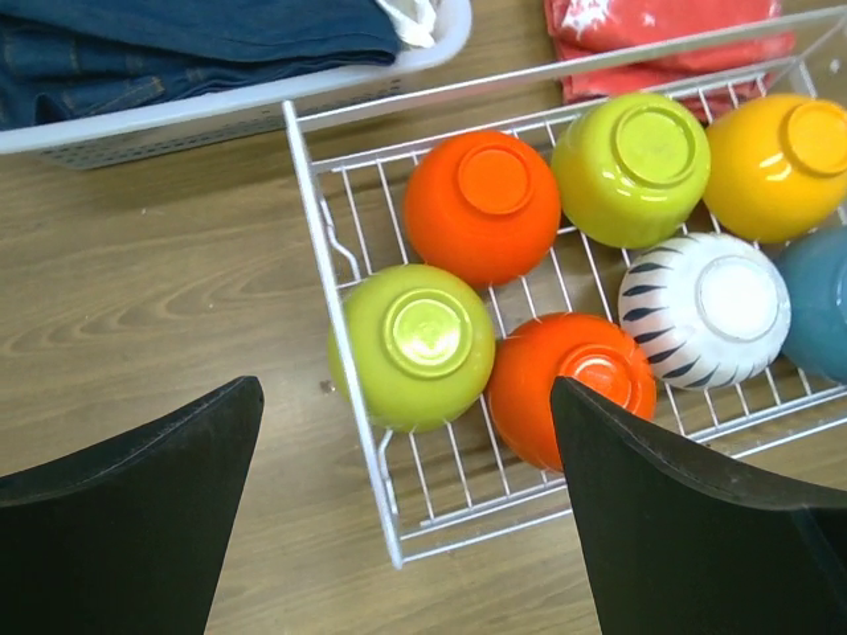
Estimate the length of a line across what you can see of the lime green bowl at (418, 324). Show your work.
True size ≈ 9.7 cm
Edge pixels: (405, 266), (442, 423)
Size in the image = √((442 - 405)² + (423 - 266)²) = 161 px
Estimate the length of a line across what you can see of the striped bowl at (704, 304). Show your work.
True size ≈ 10.3 cm
Edge pixels: (662, 243), (752, 375)
Size in the image = √((752 - 662)² + (375 - 243)²) = 160 px
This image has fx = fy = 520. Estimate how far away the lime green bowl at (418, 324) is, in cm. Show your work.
Distance from the camera = focal length · true size / size in the image = 520 · 9.7 / 161 = 31.3 cm
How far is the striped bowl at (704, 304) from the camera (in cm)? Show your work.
Distance from the camera = focal length · true size / size in the image = 520 · 10.3 / 160 = 33.5 cm
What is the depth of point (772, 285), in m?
0.328
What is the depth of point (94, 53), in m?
0.321
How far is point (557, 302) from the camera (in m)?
0.417
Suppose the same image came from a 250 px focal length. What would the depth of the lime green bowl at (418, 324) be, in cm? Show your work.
Distance from the camera = focal length · true size / size in the image = 250 · 9.7 / 161 = 15.1 cm
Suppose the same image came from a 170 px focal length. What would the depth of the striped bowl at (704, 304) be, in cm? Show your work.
Distance from the camera = focal length · true size / size in the image = 170 · 10.3 / 160 = 10.9 cm
